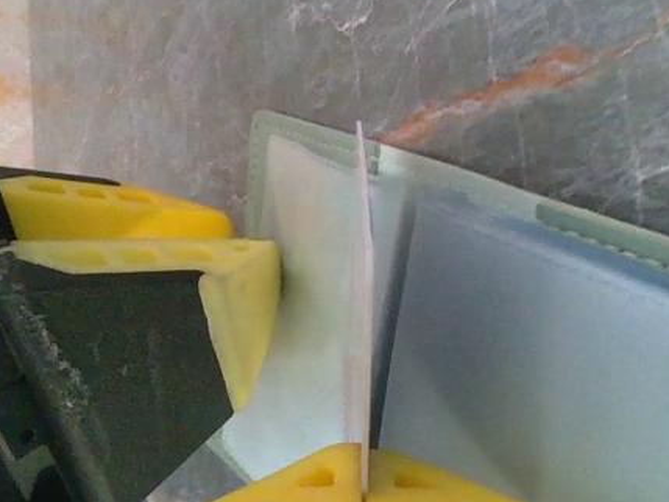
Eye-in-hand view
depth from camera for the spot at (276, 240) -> Approximately 6.6 inches.
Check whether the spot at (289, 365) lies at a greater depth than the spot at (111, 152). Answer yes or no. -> No.
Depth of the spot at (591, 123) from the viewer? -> 3.4 inches, roughly.
